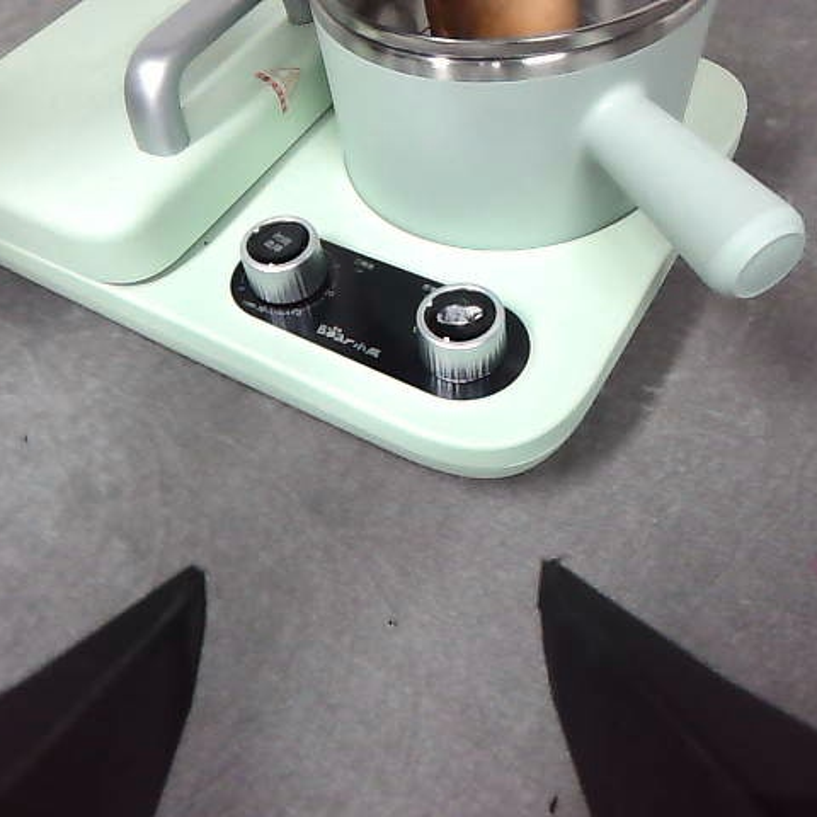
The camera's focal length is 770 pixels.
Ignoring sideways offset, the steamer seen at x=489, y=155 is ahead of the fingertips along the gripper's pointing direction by 19.4 centimeters.
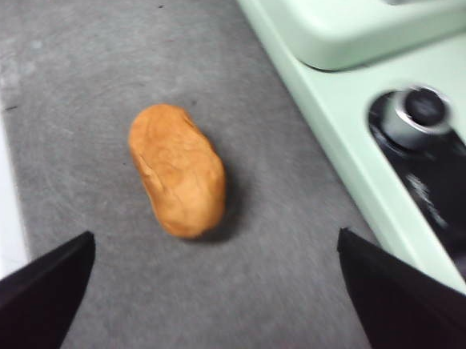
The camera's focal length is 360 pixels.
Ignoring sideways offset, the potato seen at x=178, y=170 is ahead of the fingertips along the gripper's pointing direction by 9.5 centimeters.
